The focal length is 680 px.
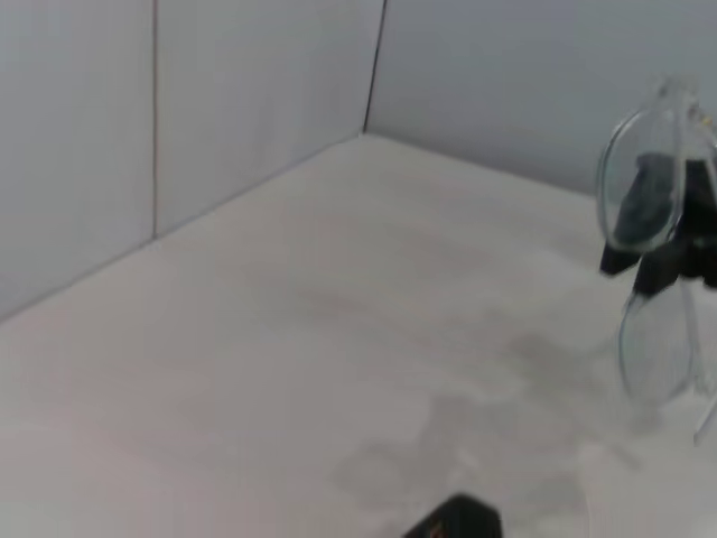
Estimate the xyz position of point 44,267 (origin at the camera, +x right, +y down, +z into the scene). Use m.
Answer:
(-0.183, -0.003, 0.411)

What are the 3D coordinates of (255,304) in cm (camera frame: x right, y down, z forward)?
(-6.4, 2.2, 45.6)

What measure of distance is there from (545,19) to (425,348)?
1.416 ft

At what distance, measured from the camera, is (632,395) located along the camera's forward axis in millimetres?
432

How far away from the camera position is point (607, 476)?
367 millimetres

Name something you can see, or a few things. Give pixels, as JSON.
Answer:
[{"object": "case", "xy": [455, 520]}, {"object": "glasses", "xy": [651, 224]}]

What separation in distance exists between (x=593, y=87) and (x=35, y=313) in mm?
580

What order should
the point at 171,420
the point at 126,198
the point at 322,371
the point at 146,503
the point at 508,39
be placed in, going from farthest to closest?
the point at 508,39, the point at 126,198, the point at 322,371, the point at 171,420, the point at 146,503

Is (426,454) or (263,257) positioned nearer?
(426,454)

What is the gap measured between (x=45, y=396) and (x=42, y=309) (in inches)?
3.04

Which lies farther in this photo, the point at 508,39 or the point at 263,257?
the point at 508,39

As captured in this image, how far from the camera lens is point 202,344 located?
1.348 ft

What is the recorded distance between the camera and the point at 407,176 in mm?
704

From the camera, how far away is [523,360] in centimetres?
44.8

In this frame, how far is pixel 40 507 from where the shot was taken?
29.8cm

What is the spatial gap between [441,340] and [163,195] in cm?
22.4

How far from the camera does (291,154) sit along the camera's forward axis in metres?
0.664

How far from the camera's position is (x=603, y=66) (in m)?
0.707
